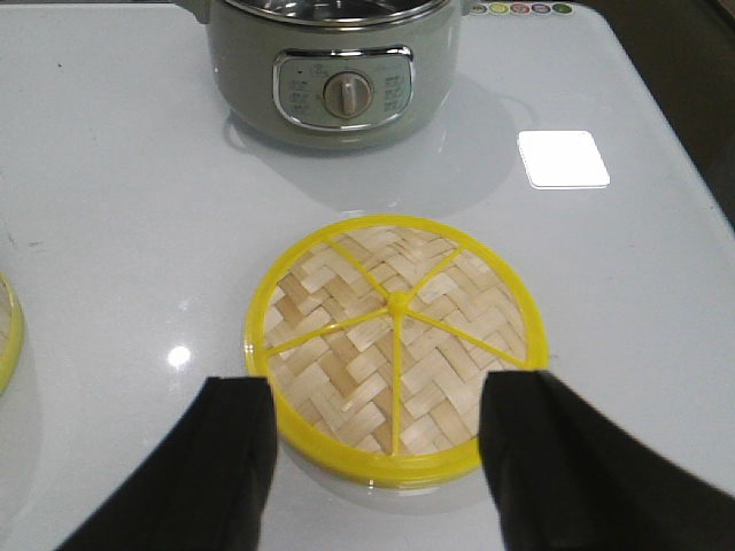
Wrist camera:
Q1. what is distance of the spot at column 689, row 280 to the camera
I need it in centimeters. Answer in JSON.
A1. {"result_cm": 47.7}

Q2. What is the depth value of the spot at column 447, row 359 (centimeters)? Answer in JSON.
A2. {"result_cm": 38.4}

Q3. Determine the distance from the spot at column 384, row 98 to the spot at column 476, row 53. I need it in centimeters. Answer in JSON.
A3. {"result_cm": 24.6}

